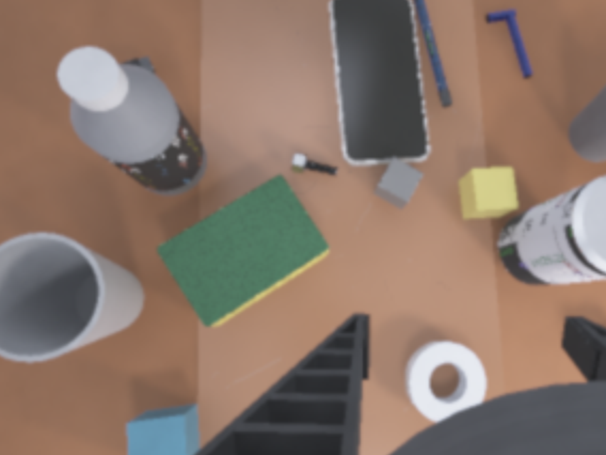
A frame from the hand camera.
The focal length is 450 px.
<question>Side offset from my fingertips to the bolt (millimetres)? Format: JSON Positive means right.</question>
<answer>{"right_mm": -89}</answer>
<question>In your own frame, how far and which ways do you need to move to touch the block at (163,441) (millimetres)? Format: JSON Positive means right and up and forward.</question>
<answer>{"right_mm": -179, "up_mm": -145, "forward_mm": 104}</answer>
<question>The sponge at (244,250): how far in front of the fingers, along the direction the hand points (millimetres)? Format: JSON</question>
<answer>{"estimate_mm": 169}</answer>
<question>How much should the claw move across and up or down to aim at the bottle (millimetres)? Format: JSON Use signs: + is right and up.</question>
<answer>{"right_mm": -176, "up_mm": 68}</answer>
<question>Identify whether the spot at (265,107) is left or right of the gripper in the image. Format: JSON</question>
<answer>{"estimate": "left"}</answer>
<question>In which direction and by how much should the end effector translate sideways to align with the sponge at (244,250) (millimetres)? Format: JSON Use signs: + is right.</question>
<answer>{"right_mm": -132}</answer>
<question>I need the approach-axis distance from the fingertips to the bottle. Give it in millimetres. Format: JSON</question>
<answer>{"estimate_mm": 121}</answer>
